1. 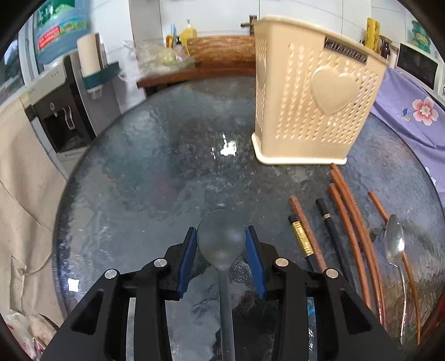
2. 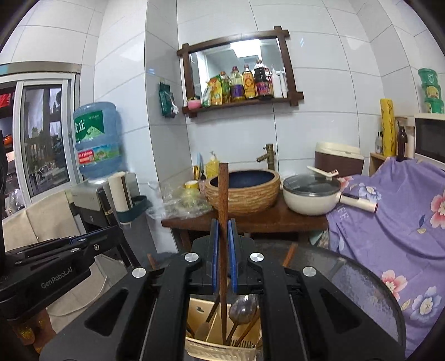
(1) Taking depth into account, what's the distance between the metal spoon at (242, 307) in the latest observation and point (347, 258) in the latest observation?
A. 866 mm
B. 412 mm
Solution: B
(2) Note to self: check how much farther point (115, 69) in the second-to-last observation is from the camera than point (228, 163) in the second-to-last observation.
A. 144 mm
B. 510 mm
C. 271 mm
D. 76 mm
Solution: C
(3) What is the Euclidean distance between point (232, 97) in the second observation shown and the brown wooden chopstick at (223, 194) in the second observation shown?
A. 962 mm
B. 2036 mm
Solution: A
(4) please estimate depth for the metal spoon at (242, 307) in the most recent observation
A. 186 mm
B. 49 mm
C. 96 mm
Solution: A
